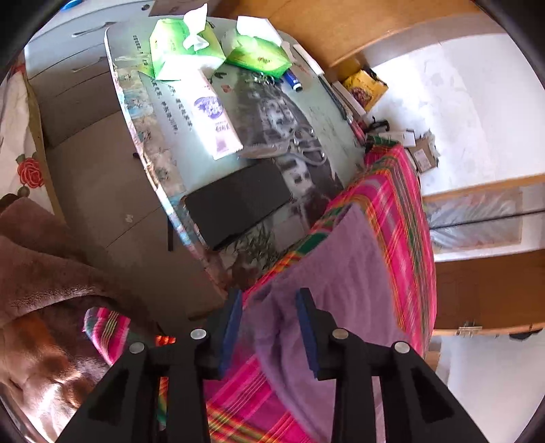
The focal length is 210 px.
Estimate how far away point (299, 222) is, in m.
0.341
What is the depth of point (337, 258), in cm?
16.2
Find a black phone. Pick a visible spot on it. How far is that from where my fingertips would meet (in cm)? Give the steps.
Where the fingertips would meet: pixel (269, 294), depth ≈ 13.1 cm
Black phone: pixel (233, 203), depth ≈ 26.0 cm
Ahead = object depth − fingertip depth = 26.0 − 13.1 = 12.9 cm
Right of the fingertips ≈ -4.6 cm
Down from the fingertips ≈ -8.0 cm
Total distance = √(ahead² + right² + down²) = √(12.9² + (-4.6)² + (-8.0)²) = 15.9 cm
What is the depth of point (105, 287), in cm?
30.1
